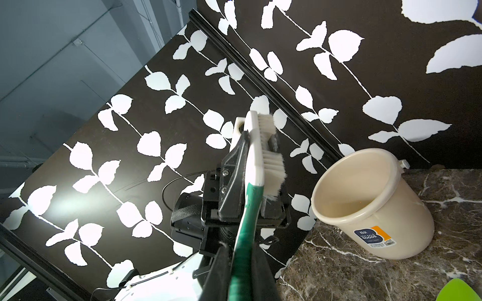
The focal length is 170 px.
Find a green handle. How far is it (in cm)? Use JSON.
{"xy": [240, 286], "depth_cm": 7.2}
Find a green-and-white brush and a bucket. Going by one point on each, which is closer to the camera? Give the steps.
Green-and-white brush: pixel (265, 174), depth ≈ 12.3 cm
Bucket: pixel (385, 205), depth ≈ 31.8 cm
Depths: 12.3 < 31.8
Closer to the camera: green-and-white brush
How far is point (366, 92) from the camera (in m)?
0.475
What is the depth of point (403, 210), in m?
0.323
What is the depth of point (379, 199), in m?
0.311
